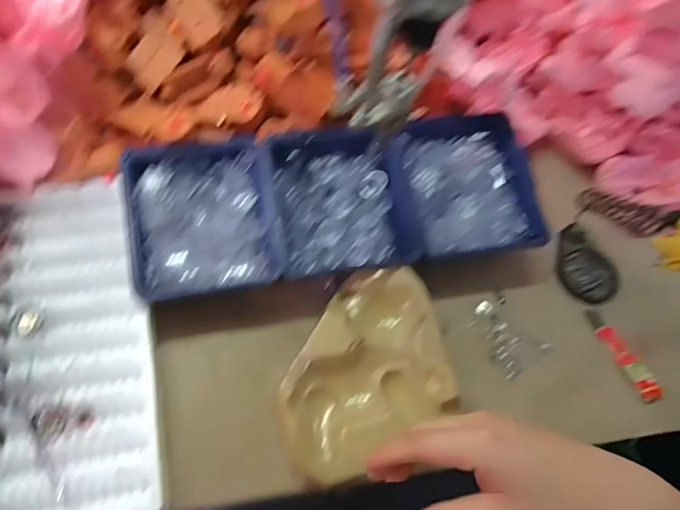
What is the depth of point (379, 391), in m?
0.407
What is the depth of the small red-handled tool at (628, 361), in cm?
47.6
